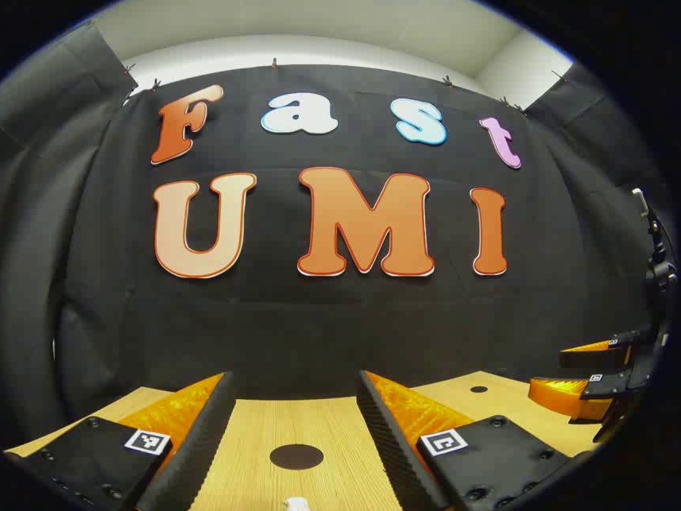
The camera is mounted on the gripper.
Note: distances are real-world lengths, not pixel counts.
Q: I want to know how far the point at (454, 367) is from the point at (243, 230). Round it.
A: 71 cm
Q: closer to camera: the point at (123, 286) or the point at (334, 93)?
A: The point at (123, 286)
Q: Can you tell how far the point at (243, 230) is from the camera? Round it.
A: 54 cm
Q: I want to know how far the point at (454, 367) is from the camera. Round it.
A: 62 cm
